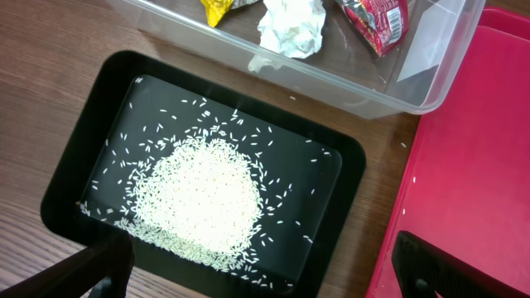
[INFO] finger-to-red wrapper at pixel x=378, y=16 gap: 249 millimetres.
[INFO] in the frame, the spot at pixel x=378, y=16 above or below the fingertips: Above.
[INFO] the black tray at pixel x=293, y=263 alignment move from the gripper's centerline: Right by 30 millimetres, down by 161 millimetres.
